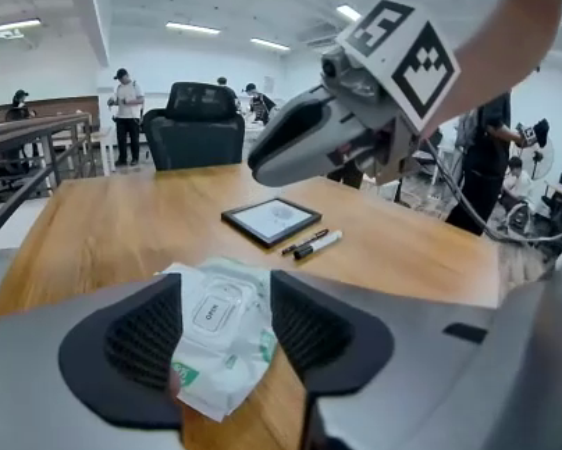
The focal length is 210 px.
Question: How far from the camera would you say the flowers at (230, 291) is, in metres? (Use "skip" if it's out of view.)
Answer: skip

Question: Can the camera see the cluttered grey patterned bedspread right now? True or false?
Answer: False.

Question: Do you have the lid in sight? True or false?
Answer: True.

